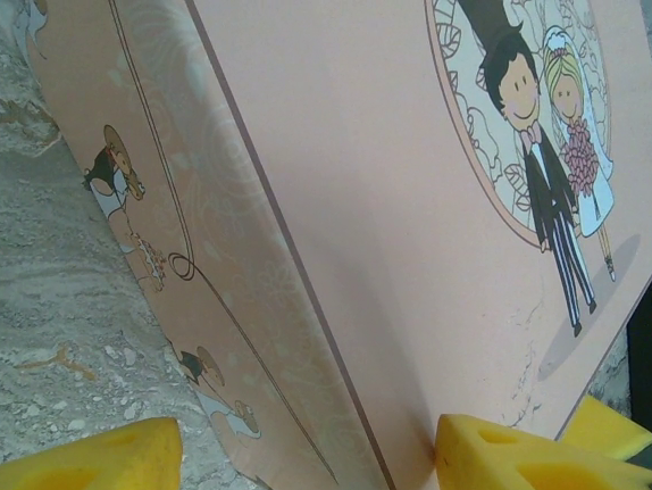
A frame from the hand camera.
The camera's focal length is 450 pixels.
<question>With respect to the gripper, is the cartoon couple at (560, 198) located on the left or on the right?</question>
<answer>right</answer>
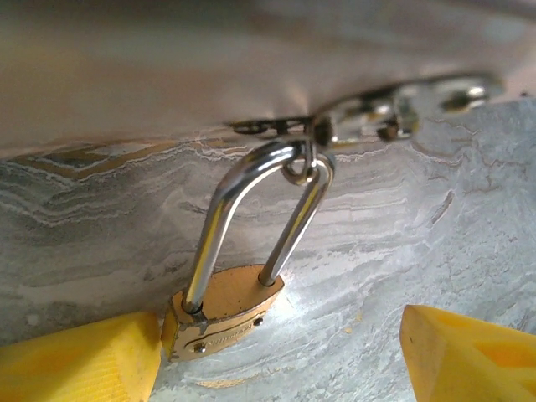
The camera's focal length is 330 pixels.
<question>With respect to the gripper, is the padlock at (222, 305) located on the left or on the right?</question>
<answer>left</answer>
